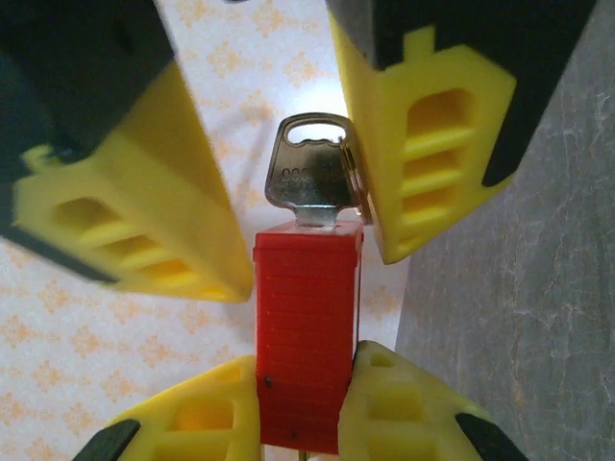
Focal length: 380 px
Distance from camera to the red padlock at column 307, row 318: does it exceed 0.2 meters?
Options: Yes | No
No
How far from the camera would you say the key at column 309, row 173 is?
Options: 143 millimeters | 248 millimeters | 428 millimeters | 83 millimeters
83 millimeters
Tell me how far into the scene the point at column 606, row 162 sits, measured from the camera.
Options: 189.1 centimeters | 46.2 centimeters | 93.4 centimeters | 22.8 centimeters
22.8 centimeters
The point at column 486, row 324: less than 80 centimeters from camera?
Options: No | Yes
Yes
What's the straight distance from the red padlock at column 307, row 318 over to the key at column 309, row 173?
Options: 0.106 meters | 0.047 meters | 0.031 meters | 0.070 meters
0.031 meters
